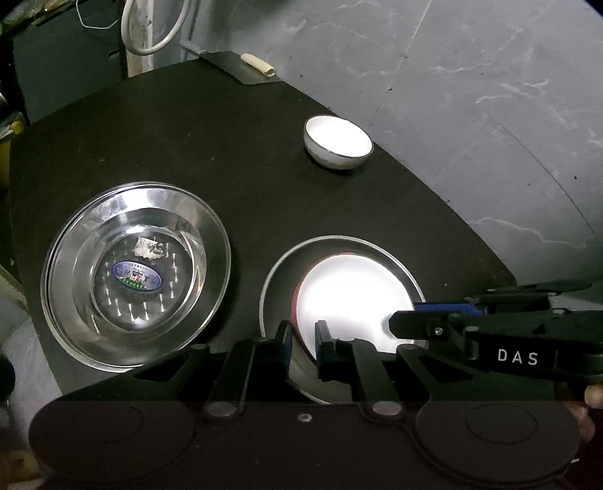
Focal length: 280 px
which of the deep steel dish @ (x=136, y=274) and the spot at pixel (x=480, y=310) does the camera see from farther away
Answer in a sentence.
Of the deep steel dish @ (x=136, y=274) and the spot at pixel (x=480, y=310), the camera is farther from the deep steel dish @ (x=136, y=274).
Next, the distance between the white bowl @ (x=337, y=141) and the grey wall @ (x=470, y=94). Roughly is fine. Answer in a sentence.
The actual distance between the white bowl @ (x=337, y=141) and the grey wall @ (x=470, y=94) is close to 19 centimetres.
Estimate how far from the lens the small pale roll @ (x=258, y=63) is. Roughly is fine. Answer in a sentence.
Along the camera's viewing axis, the small pale roll @ (x=258, y=63) is 43 centimetres out.
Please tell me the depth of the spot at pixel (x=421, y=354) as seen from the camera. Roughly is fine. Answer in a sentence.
In this image, the depth of the spot at pixel (x=421, y=354) is roughly 9 centimetres.
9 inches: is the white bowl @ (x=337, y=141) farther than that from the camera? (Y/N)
Y
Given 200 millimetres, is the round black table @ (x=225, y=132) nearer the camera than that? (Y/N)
N
